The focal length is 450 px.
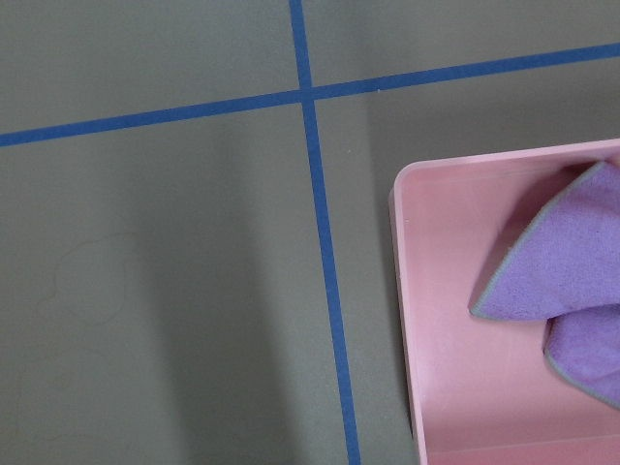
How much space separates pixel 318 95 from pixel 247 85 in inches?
2.25

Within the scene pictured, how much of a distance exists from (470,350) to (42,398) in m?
0.362

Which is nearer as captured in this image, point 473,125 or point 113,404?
point 473,125

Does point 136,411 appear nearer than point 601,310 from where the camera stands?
No

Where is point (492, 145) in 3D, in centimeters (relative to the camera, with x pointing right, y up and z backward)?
(14.3, 6.7, -35.4)

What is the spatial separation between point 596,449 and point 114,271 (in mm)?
414

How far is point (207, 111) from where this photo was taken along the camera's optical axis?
36.1cm

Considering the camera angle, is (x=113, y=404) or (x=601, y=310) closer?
(x=601, y=310)

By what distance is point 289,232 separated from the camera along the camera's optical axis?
36.4 cm

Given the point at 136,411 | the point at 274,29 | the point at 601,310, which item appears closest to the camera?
the point at 601,310

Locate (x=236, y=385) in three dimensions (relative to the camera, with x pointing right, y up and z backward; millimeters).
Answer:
(-62, -128, -373)

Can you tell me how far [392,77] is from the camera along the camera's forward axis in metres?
0.353

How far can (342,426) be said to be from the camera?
0.372 metres

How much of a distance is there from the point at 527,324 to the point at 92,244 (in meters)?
0.360

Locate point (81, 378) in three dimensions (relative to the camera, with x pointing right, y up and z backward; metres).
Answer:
(-0.194, -0.125, -0.379)

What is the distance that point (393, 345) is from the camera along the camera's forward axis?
36.6cm

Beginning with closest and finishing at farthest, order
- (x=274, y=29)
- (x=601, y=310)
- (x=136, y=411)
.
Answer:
1. (x=601, y=310)
2. (x=274, y=29)
3. (x=136, y=411)

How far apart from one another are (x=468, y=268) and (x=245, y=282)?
18.0cm

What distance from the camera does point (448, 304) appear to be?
0.360m

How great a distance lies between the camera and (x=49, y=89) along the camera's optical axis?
365 millimetres

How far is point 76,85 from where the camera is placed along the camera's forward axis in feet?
1.195

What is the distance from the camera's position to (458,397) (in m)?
0.363

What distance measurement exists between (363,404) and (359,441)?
0.104 feet
